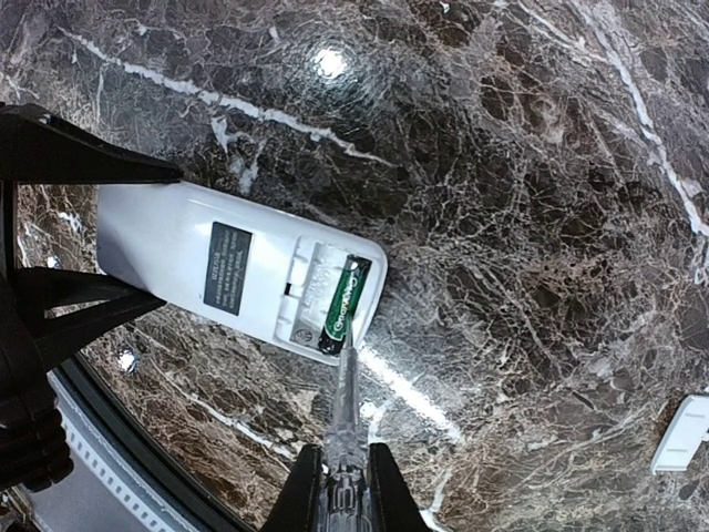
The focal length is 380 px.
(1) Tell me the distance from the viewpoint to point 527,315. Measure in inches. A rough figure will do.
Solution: The depth is 6 inches.
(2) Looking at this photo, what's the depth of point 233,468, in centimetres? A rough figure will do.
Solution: It's about 22 centimetres away.
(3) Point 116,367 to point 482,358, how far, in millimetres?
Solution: 235 millimetres or so.
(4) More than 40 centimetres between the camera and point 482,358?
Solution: no
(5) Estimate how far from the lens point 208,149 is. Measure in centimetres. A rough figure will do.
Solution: 18 centimetres or so.
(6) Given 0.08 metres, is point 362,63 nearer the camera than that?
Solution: no
